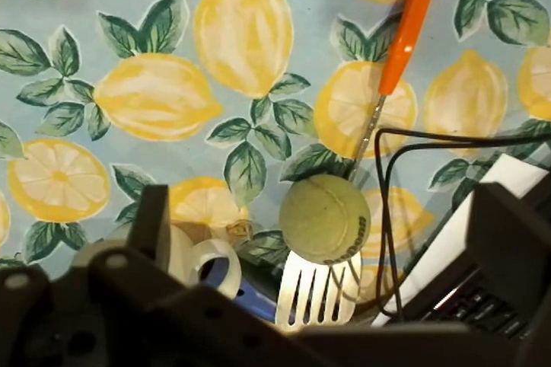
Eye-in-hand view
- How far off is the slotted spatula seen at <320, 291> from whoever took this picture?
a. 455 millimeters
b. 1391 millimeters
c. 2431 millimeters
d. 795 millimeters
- a. 455 millimeters
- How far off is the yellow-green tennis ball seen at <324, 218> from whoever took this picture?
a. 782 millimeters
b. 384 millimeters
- b. 384 millimeters
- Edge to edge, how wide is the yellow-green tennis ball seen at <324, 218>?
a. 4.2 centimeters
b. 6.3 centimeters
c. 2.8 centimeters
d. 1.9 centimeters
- b. 6.3 centimeters
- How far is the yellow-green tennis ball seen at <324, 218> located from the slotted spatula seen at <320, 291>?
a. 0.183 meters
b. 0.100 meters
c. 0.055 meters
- b. 0.100 meters
